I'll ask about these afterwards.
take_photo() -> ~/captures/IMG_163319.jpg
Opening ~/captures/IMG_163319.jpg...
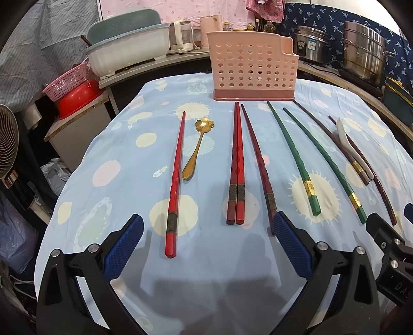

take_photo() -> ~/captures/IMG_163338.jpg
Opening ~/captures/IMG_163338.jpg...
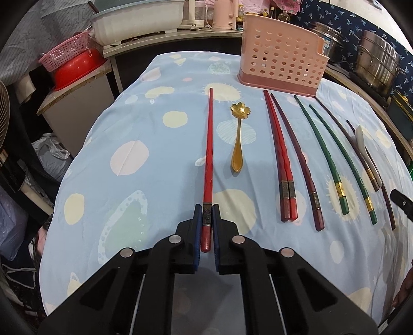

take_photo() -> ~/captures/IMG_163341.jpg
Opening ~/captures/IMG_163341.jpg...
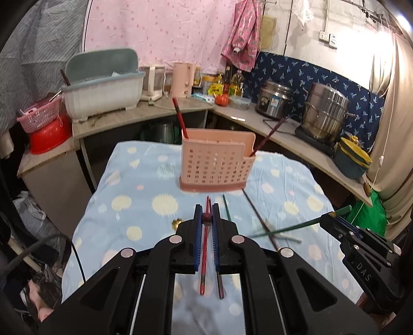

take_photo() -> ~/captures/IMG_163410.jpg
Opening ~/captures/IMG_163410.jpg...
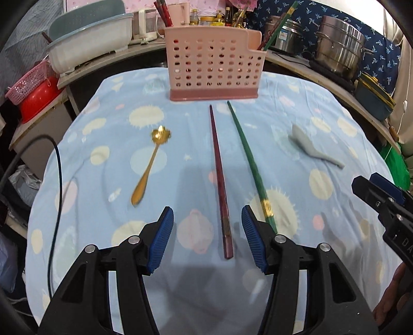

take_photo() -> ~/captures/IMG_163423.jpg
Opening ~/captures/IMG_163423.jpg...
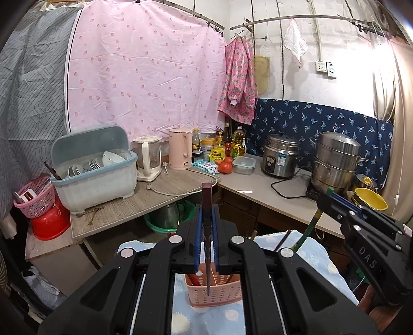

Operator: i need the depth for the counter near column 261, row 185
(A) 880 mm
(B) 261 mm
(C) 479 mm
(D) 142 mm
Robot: A
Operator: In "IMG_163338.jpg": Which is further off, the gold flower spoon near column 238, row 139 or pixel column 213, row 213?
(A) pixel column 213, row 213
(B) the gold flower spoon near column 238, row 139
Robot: B
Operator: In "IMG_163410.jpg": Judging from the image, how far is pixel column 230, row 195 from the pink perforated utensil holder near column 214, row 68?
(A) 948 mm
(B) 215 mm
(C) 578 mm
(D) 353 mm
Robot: B
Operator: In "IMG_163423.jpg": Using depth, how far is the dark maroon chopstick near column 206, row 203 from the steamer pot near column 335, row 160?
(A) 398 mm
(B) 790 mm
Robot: B
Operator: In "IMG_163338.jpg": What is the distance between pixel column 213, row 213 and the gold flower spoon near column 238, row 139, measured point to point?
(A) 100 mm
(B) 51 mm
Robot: A
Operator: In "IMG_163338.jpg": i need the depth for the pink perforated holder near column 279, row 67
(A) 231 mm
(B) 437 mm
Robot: A
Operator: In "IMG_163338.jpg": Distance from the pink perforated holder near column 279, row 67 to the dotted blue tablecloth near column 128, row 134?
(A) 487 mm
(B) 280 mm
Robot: B
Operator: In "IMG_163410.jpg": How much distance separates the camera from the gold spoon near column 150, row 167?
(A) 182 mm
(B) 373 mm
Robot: A
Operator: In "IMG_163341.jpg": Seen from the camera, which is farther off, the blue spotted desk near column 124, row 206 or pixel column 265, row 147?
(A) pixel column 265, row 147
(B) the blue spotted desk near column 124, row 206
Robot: A
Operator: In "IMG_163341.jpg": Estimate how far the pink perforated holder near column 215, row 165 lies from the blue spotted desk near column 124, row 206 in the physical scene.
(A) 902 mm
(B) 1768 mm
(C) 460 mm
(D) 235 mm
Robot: D
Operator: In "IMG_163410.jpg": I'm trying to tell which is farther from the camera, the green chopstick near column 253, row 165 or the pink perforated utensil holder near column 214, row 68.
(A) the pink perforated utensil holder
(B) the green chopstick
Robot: A
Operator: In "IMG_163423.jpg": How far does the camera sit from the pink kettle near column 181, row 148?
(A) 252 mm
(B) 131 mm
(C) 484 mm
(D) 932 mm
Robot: D
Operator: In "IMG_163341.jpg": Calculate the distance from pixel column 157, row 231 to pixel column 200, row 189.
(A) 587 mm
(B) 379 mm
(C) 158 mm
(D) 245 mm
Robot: C
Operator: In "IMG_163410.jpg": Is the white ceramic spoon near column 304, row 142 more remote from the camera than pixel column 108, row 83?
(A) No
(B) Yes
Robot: A
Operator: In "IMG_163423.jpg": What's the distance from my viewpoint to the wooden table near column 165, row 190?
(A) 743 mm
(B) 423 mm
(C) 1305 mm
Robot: A
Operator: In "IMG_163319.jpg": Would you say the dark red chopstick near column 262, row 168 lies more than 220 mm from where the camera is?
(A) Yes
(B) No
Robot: B
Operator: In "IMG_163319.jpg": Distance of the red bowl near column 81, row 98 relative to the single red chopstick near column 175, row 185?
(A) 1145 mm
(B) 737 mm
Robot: B
